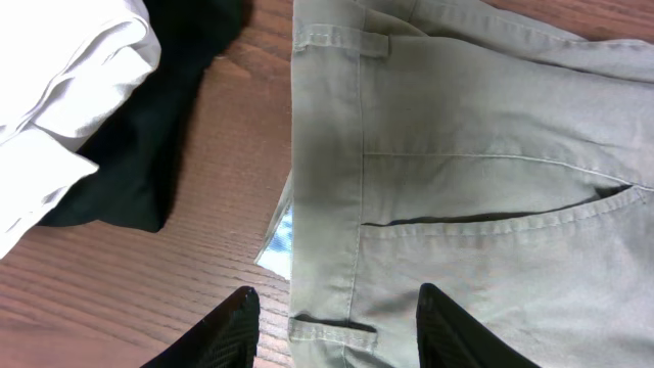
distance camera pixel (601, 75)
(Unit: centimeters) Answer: 20.9
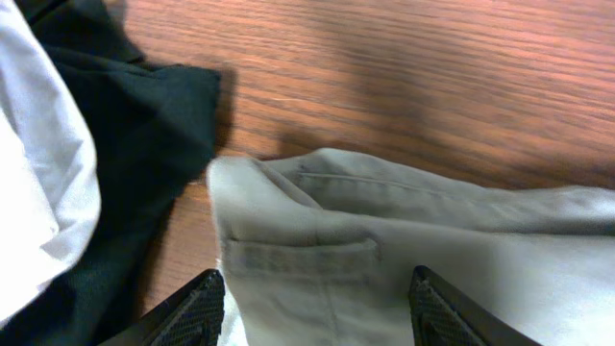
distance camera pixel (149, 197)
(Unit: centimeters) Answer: 15.1
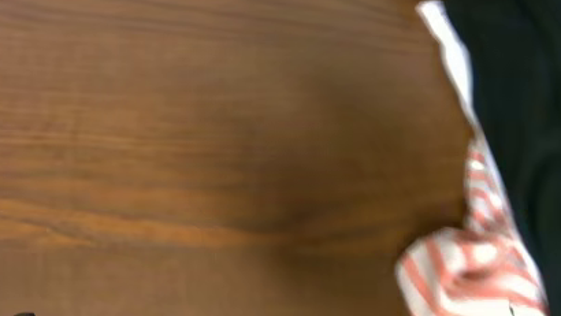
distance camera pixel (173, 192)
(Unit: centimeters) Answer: 33.1
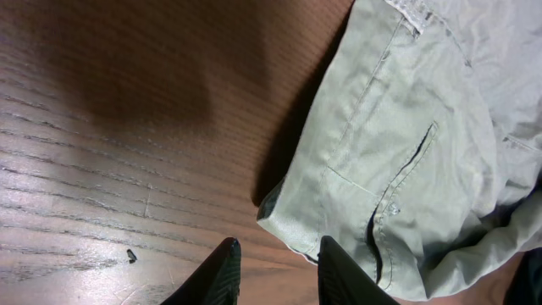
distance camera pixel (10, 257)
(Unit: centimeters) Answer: 10.8
